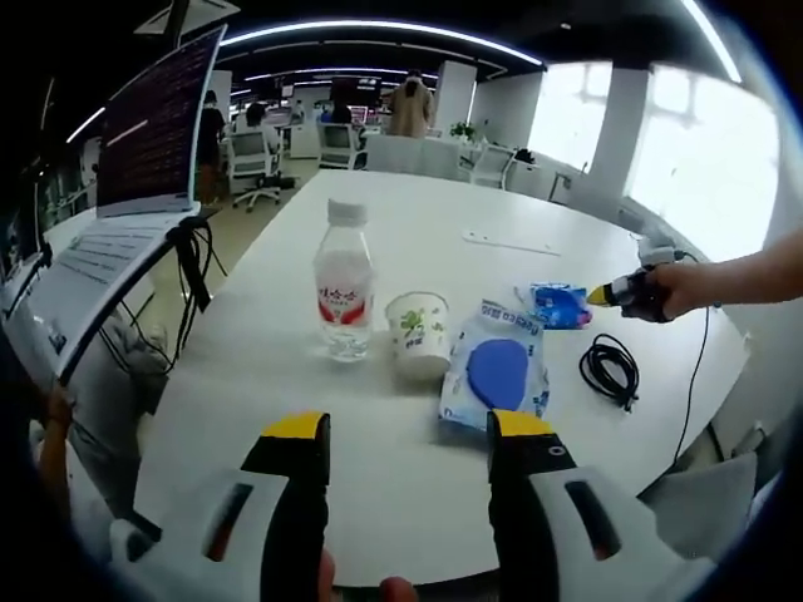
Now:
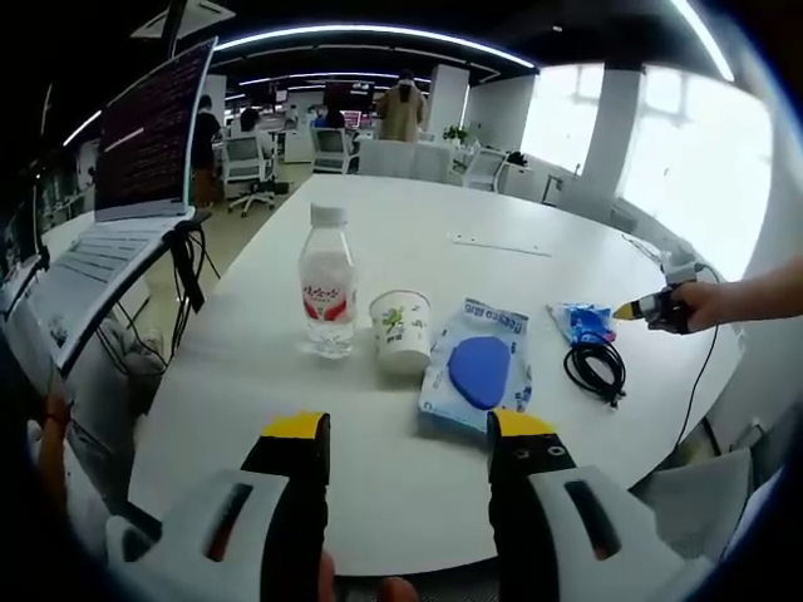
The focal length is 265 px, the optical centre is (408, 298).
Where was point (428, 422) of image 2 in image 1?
[448, 429]
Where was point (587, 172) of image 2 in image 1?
[595, 170]
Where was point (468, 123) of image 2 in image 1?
[475, 120]
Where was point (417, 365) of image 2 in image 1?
[436, 370]
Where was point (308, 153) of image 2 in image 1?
[314, 148]
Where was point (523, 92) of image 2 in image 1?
[531, 89]
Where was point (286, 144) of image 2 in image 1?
[292, 139]
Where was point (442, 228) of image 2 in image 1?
[454, 226]
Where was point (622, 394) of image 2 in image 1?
[635, 398]
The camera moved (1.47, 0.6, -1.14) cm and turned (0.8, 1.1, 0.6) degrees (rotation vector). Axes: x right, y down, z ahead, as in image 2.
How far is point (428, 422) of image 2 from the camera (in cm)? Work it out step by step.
In image 1: (448, 429)
Lens distortion: too large to triangulate
Depth by eye ≈ 24.7 cm
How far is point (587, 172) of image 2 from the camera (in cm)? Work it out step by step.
In image 1: (595, 170)
Lens distortion: too large to triangulate
Depth by eye ≈ 246.4 cm
